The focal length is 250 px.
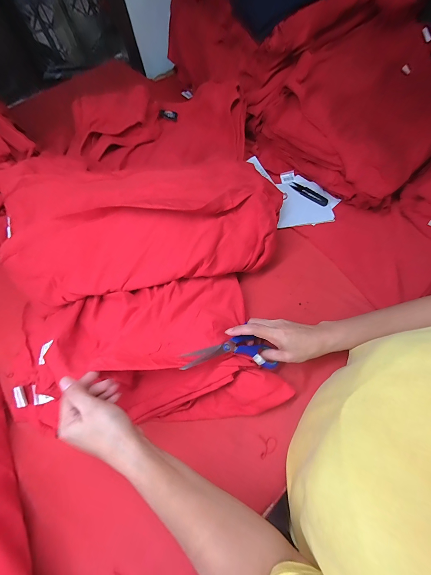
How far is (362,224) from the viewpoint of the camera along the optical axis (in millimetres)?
529

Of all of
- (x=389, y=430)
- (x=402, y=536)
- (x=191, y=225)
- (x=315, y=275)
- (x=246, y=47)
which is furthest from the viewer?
(x=246, y=47)

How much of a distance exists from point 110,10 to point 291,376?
4.312ft

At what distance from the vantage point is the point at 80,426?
274 mm

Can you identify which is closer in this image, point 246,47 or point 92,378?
point 92,378

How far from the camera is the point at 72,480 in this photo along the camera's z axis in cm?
37.6

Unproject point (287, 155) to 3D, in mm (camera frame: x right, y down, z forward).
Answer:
(178, -314, 605)

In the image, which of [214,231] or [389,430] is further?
[214,231]

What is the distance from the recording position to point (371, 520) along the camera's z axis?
156 mm

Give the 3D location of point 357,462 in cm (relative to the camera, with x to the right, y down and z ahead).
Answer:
(12.2, 15.0, 19.3)

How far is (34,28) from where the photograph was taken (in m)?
1.047

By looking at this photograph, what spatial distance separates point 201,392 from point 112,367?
0.440ft

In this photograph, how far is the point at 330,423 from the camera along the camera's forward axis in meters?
0.250

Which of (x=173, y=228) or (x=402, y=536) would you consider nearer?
(x=402, y=536)

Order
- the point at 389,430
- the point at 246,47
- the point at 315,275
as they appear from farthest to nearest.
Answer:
the point at 246,47 → the point at 315,275 → the point at 389,430

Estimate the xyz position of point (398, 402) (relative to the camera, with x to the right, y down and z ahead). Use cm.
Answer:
(16.3, 10.3, 20.3)

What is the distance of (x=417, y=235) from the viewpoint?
0.502m

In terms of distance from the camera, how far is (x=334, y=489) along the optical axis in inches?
7.55

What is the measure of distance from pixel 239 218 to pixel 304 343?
238 millimetres

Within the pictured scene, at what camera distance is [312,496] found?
8.24 inches

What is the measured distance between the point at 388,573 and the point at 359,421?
104mm

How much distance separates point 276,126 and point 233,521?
719 millimetres

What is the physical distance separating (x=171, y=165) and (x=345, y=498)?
1.712ft
